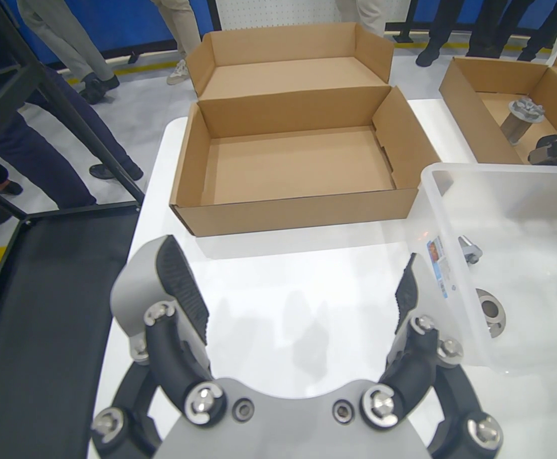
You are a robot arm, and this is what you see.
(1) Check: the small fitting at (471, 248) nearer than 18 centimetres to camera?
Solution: no
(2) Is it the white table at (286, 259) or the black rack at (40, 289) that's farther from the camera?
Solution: black rack
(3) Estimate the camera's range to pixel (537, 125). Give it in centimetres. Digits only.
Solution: 41.8
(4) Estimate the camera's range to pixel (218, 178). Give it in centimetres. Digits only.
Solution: 37.6
